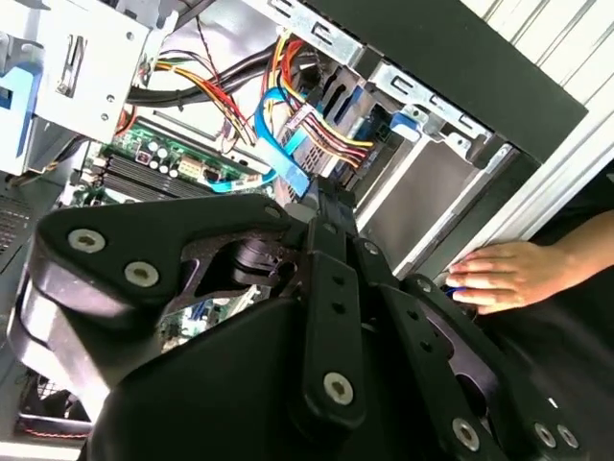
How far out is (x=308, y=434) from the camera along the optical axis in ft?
0.20

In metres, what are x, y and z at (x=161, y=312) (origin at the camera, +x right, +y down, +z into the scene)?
(-0.026, 0.015, 0.069)

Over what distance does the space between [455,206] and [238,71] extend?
0.589 feet

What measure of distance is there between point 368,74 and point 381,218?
179mm

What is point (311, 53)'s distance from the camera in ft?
0.89

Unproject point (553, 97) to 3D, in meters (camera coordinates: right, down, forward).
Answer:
(0.132, -0.070, 0.201)

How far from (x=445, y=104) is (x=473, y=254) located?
0.34 metres

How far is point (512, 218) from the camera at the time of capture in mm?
483

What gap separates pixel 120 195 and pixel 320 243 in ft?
1.03

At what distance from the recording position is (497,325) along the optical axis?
598 mm

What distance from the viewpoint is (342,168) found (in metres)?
0.23

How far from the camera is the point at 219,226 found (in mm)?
94

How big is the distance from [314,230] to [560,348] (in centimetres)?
55.2

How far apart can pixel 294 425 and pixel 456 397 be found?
0.112ft

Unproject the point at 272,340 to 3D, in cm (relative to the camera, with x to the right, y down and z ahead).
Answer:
(-0.7, 2.3, 7.6)

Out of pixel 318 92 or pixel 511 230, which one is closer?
pixel 318 92

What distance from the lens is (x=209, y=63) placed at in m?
0.28

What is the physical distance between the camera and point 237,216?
0.10 m

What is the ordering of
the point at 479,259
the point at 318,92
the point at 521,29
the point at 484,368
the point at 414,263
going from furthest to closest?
the point at 479,259 → the point at 521,29 → the point at 318,92 → the point at 414,263 → the point at 484,368

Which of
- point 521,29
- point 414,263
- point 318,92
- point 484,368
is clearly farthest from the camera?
point 521,29

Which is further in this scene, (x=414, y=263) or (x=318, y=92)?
(x=318, y=92)

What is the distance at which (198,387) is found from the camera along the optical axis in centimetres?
6.0

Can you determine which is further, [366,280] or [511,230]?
[511,230]
